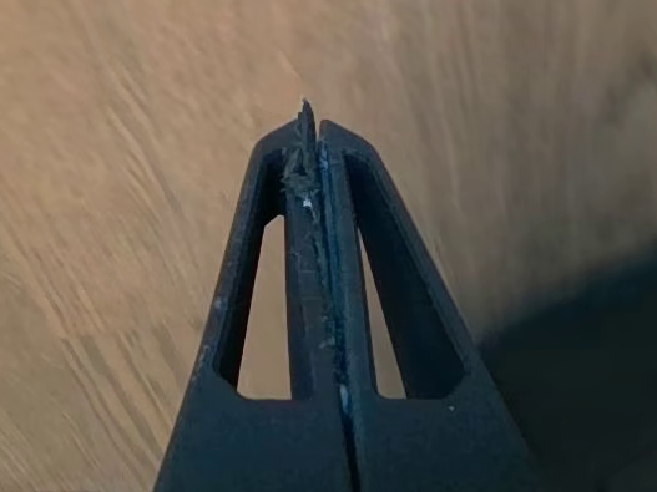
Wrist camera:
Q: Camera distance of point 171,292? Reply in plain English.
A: The depth of point 171,292 is 0.572m.
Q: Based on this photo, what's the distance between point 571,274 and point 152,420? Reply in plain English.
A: The actual distance between point 571,274 and point 152,420 is close to 0.348m.
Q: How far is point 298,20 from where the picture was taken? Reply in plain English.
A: The camera is separated from point 298,20 by 0.436m.
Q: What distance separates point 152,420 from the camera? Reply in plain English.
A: The distance between the lens and point 152,420 is 0.667m.
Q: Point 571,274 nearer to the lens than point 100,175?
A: No.
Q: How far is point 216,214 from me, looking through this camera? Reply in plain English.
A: By my estimate, point 216,214 is 0.526m from the camera.
